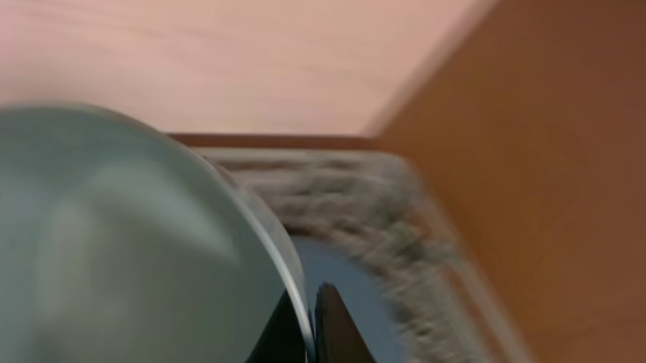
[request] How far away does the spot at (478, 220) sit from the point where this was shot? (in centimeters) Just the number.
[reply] 55.7
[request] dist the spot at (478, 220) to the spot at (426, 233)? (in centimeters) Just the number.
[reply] 11.0
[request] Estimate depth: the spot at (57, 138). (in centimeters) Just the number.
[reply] 11.3
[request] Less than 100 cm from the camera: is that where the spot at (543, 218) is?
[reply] yep
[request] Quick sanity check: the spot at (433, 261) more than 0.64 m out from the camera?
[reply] nope
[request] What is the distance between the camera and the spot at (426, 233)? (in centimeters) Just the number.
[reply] 49.6
